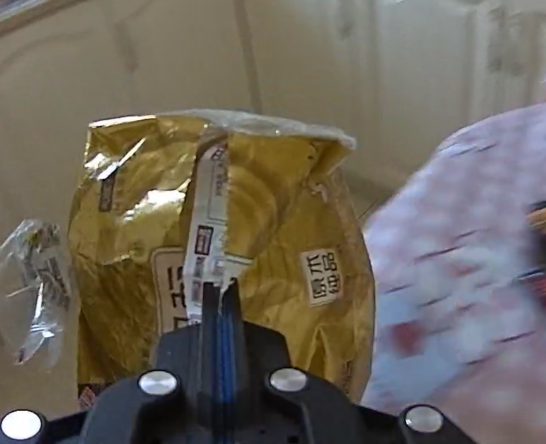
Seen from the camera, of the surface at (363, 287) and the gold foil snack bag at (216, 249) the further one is the surface at (363, 287).
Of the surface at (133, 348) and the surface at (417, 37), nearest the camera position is the surface at (133, 348).
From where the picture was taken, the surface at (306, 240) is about 14.2 cm away.
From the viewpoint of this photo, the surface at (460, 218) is 25.3 cm away.
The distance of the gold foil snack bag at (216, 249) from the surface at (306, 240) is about 3.3 cm.
